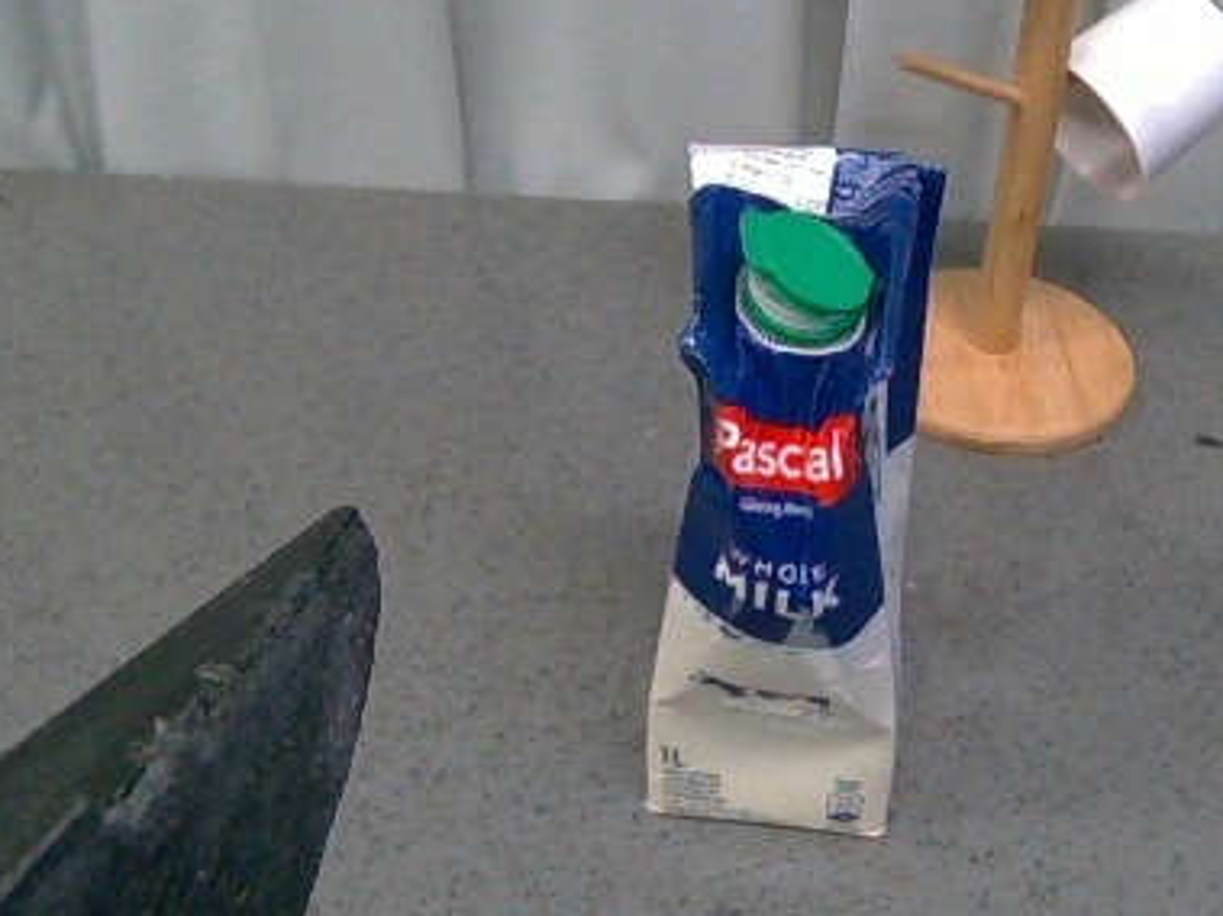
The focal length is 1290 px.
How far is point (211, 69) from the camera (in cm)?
68.1
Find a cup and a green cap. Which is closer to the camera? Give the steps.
Cup: pixel (1156, 75), depth ≈ 51.3 cm
Green cap: pixel (805, 285), depth ≈ 29.4 cm
Compare the depths: 29.4 < 51.3
Closer to the camera: green cap
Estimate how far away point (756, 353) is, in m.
0.294
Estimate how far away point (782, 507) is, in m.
0.298
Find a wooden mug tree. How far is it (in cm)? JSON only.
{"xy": [1027, 369], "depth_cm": 58.4}
